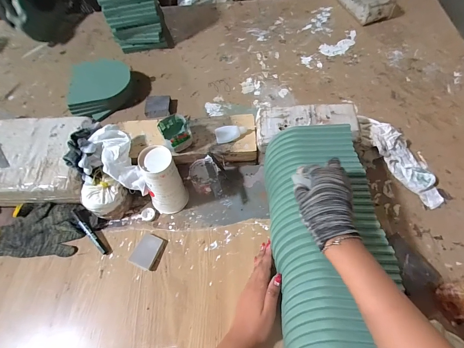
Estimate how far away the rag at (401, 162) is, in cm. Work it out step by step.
Edges: (357, 115), (441, 204)
True size ~ 28.5 cm
Size in the image = sqrt((441 - 357)**2 + (204 - 115)**2) = 122 px
Focal length ~ 270 px
Distance from the camera = focal length * true size / size in the image = 270 * 28.5 / 122 = 63.1 cm
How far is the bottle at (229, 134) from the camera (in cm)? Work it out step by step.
Edges: (215, 136), (247, 129)
True size ~ 7.5 cm
Size in the image = sqrt((247 - 215)**2 + (136 - 129)**2) = 33 px
Distance from the camera = focal length * true size / size in the image = 270 * 7.5 / 33 = 61.4 cm
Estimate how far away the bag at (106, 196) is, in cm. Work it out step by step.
Edges: (84, 177), (127, 211)
True size ~ 11.9 cm
Size in the image = sqrt((127 - 84)**2 + (211 - 177)**2) = 55 px
Distance from the camera = focal length * true size / size in the image = 270 * 11.9 / 55 = 58.4 cm
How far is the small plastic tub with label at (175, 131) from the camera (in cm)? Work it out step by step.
Edges: (168, 116), (184, 149)
True size ~ 8.3 cm
Size in the image = sqrt((184 - 168)**2 + (149 - 116)**2) = 37 px
Distance from the camera = focal length * true size / size in the image = 270 * 8.3 / 37 = 60.6 cm
